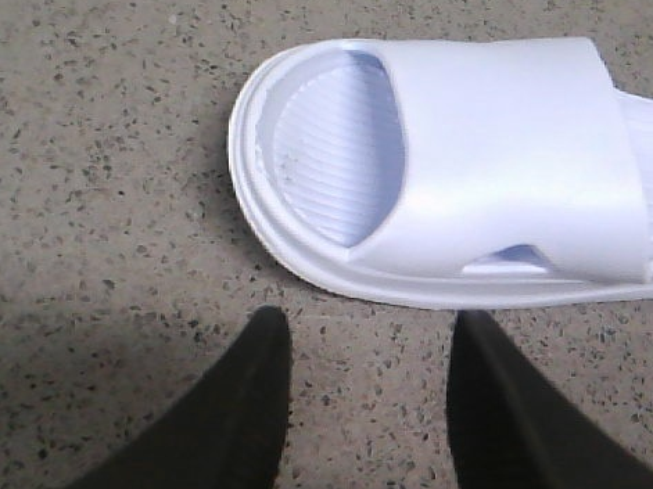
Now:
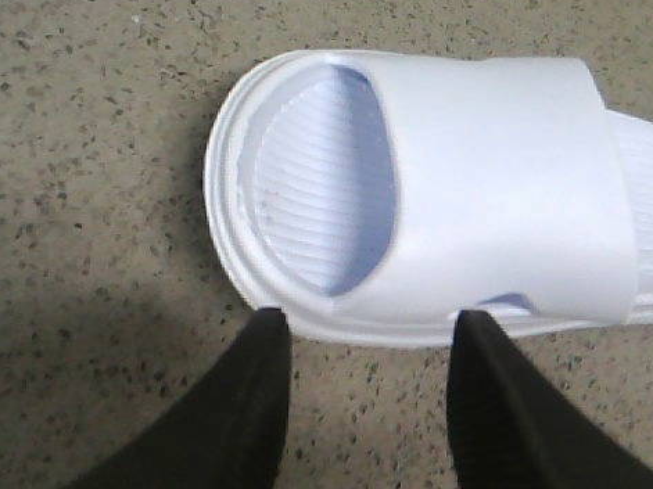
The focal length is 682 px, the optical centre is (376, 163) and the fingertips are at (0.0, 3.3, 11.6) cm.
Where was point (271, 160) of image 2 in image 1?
[291, 131]
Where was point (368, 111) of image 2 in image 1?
[385, 95]
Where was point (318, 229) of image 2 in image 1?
[337, 194]
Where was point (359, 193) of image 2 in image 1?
[376, 166]
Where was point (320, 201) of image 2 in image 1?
[339, 171]
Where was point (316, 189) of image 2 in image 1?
[335, 160]
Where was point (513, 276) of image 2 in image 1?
[523, 230]
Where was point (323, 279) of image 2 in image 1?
[342, 236]
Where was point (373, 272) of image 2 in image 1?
[385, 224]
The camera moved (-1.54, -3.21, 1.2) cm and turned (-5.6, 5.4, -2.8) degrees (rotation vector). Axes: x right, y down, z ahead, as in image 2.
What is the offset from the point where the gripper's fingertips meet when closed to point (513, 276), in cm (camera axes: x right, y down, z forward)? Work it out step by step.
Same point in image 1: (523, 230)
Lens distortion: small
With the camera's turn undone = (523, 230) rotated by (5.6, -5.4, 2.8) degrees = (455, 168)
Shift in y = 168 - 276 = -108 px
Pixels from centre = 168 - 163 = 5 px
Depth = (focal length * move down - pixels from centre * move ahead) / shift = (682 * (-3.21) - 5 * 1.2) / (-108) = (-2189.22 - 6) / (-108) = -2195.22 / (-108) = 20.3 cm
Right of the camera = (x - centre x) * depth / focal length = (513 - 376) * 20.3 / 682 = 4.1 cm
Down from the camera = (y - centre y) * depth / focal length = (276 - 163) * 20.3 / 682 = 3.4 cm
Offset = (right, down, depth) - fingertips = (4.1, 3.4, 20.3) - (0.0, 3.3, 11.6) = (4.1, 0.1, 8.7) cm
Between the fingers? no
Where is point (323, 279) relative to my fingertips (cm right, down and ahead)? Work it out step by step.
Same point in image 1: (342, 236)
Lens distortion: small
With the camera's turn undone = (342, 236) rotated by (5.6, -5.4, 2.8) degrees = (275, 166)
Shift in y = 166 - 279 = -113 px
Pixels from centre = 166 - 163 = 3 px
Depth = (focal length * move down - pixels from centre * move ahead) / shift = (682 * (-3.21) - 3 * 1.2) / (-113) = (-2189.22 - 3.6) / (-113) = -2192.82 / (-113) = 19.4 cm
Right of the camera = (x - centre x) * depth / focal length = (323 - 376) * 19.4 / 682 = -1.5 cm
Down from the camera = (y - centre y) * depth / focal length = (279 - 163) * 19.4 / 682 = 3.3 cm
Offset = (right, down, depth) - fingertips = (-1.5, 3.3, 19.4) - (0.0, 3.3, 11.6) = (-1.5, 0.0, 7.8) cm
Between the fingers? no
